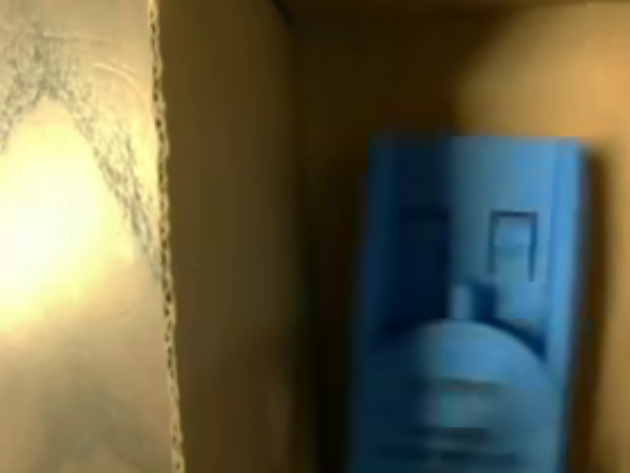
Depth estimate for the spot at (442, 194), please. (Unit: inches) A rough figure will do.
7 inches
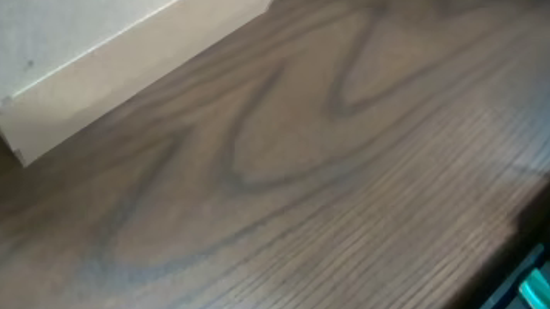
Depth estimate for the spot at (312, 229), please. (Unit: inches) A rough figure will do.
13 inches
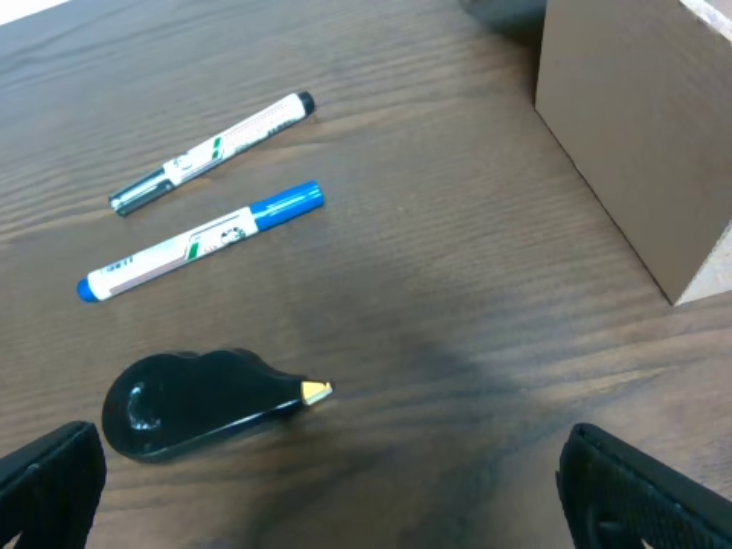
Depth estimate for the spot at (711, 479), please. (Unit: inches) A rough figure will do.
7 inches
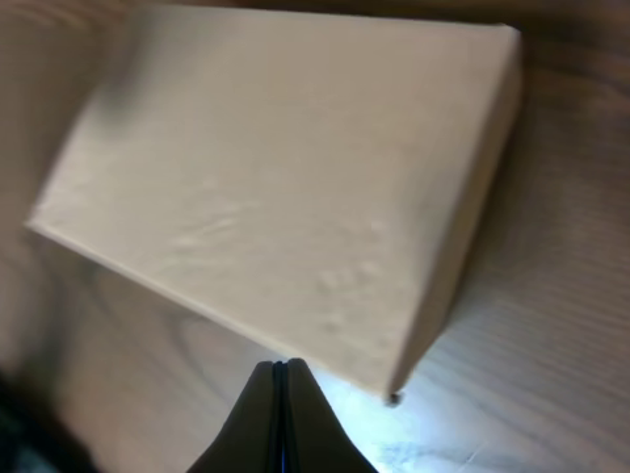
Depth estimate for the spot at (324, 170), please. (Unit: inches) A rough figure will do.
7 inches
